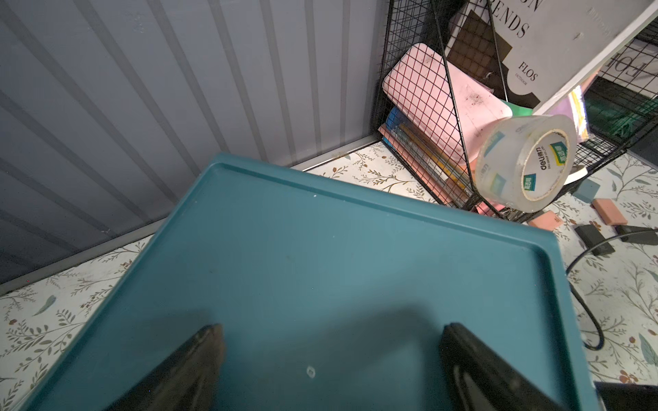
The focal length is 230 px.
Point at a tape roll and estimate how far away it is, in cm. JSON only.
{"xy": [526, 156], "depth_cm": 25.6}
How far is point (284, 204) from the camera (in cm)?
13.5
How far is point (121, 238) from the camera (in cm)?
38.7
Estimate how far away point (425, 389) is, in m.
0.086
